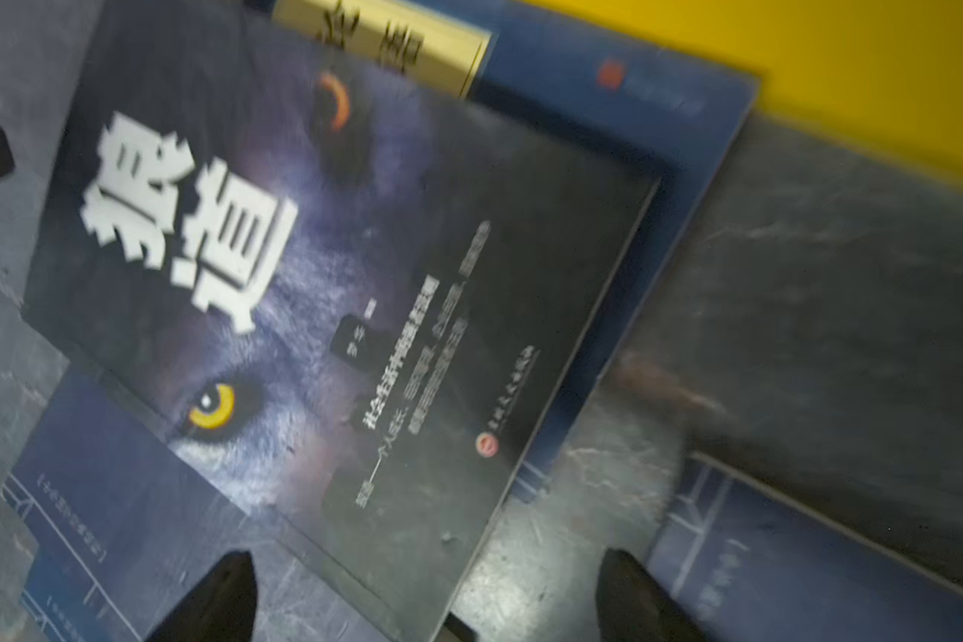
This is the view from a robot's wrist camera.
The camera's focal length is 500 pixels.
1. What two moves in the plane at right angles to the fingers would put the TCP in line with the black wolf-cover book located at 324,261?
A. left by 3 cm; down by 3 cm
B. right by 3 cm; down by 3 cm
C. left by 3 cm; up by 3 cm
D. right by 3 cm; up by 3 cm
C
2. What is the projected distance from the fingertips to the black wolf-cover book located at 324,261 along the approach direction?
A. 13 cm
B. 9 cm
B
